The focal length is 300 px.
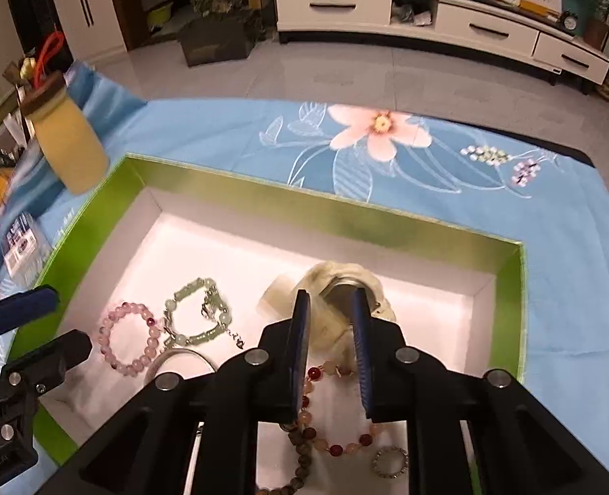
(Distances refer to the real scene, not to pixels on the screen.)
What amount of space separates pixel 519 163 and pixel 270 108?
289 millimetres

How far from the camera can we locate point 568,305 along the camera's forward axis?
17.2 cm

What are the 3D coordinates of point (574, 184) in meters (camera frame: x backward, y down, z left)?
(-0.233, -0.064, -0.303)

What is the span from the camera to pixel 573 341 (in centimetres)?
15.6

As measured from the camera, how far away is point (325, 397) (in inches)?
6.59

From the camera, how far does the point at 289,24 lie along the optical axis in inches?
50.30

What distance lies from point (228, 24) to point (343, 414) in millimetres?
1631

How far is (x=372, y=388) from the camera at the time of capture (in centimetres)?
7.1

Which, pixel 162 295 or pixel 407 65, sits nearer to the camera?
pixel 162 295

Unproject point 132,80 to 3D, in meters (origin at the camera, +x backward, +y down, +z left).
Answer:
(-1.435, -0.988, 1.095)

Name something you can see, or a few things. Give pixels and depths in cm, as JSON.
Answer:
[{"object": "watch", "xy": [333, 289], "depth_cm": 13.8}, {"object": "blue flowered cloth", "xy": [436, 177], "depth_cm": 25.2}]

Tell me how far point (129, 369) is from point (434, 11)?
1726mm

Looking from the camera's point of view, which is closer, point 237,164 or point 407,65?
point 237,164

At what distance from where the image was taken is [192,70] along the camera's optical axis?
1361mm

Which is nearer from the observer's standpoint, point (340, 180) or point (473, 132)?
point (340, 180)

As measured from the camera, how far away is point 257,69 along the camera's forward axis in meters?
1.276

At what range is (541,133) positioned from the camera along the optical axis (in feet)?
3.098

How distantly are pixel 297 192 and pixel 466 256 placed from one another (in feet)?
0.331
